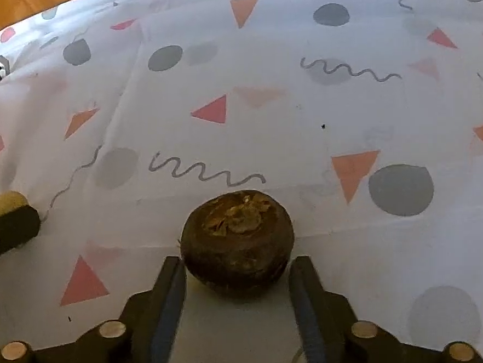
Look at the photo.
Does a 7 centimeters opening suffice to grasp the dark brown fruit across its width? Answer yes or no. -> yes
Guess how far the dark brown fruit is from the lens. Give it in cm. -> 11.5
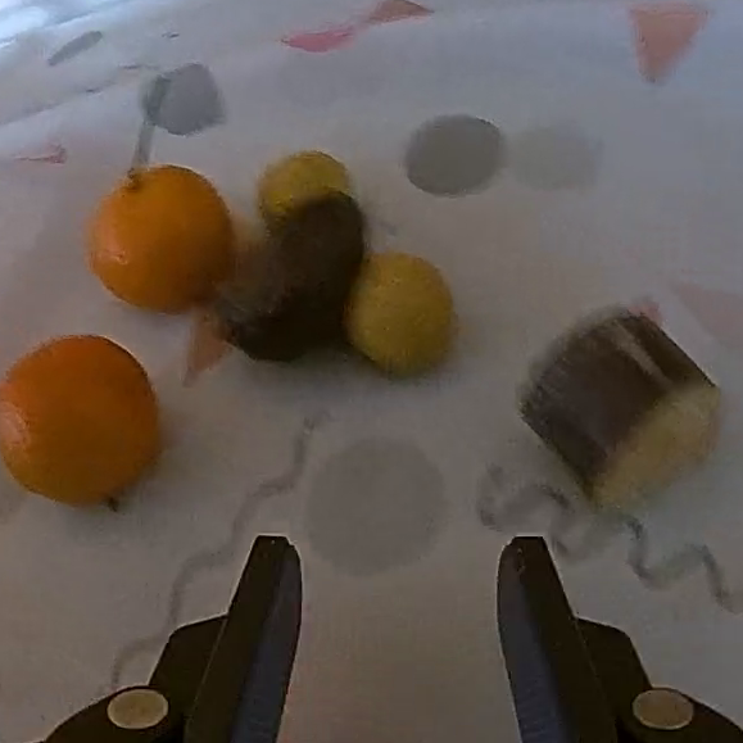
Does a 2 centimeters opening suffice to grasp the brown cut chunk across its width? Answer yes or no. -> no
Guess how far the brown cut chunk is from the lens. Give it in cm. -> 13.8
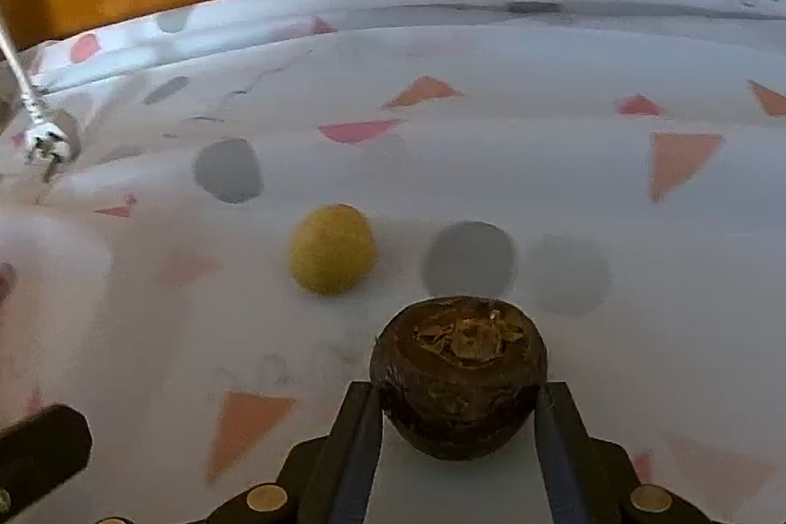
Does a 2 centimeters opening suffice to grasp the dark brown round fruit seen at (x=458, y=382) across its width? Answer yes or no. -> no
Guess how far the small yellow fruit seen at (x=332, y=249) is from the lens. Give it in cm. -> 15.7
